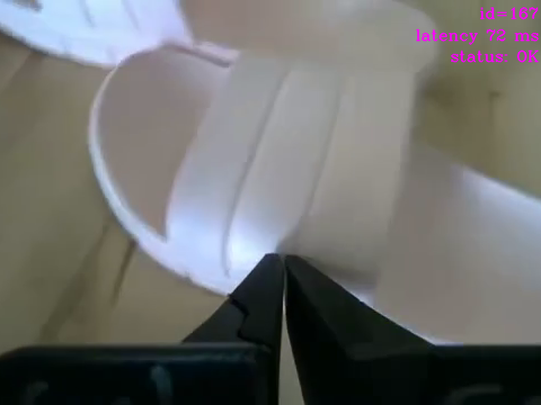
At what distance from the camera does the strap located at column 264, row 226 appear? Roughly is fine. Its depth is about 11 cm.
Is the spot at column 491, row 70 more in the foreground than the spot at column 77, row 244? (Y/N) N
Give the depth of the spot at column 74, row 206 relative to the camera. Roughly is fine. 16 cm, roughly.
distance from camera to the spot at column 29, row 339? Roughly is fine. Around 13 cm.
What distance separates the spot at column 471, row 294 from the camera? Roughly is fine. The depth is 15 cm.
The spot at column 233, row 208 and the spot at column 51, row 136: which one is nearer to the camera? The spot at column 233, row 208 is the nearer one.
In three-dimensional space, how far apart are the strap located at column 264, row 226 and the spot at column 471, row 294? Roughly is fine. Straight line: 9 cm.
